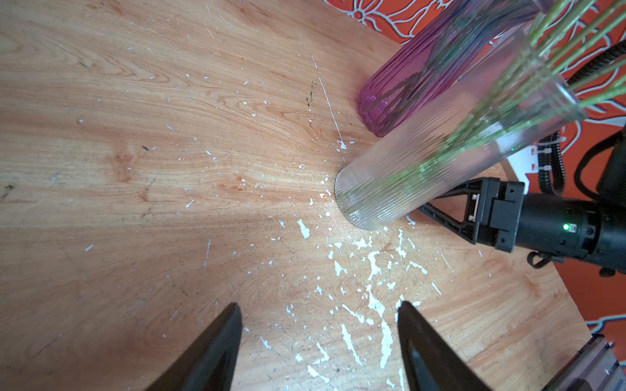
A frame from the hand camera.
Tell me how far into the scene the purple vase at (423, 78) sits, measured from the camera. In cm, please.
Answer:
about 29.3 cm
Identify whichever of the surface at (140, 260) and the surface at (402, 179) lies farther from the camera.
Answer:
the surface at (402, 179)
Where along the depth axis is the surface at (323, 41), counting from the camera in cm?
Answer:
about 41.3 cm
